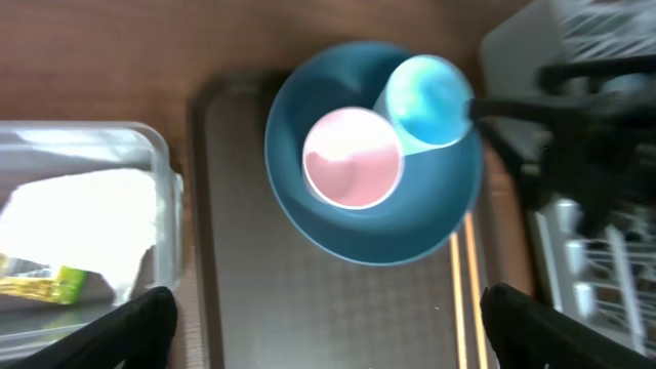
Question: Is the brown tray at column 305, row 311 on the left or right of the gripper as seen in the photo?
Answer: Left.

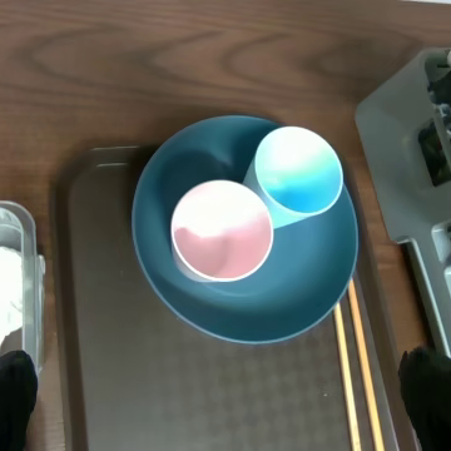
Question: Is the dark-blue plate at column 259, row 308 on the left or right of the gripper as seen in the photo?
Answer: Right.

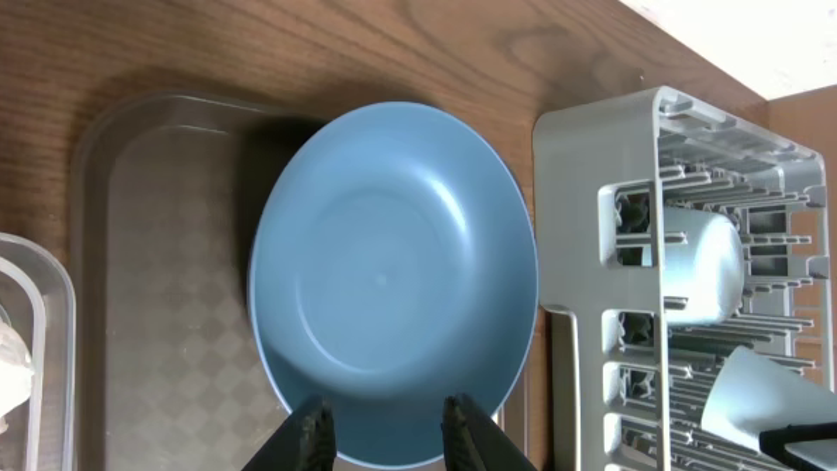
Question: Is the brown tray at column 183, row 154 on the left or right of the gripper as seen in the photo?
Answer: Left.

